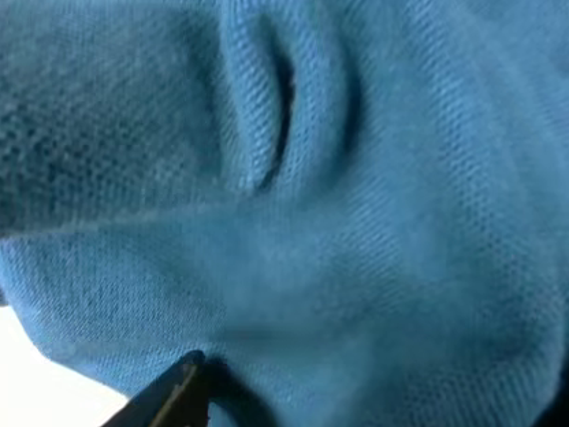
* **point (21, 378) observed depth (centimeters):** 14
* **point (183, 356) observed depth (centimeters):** 9
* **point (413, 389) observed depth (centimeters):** 7
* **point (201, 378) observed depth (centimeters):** 9
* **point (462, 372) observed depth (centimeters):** 7
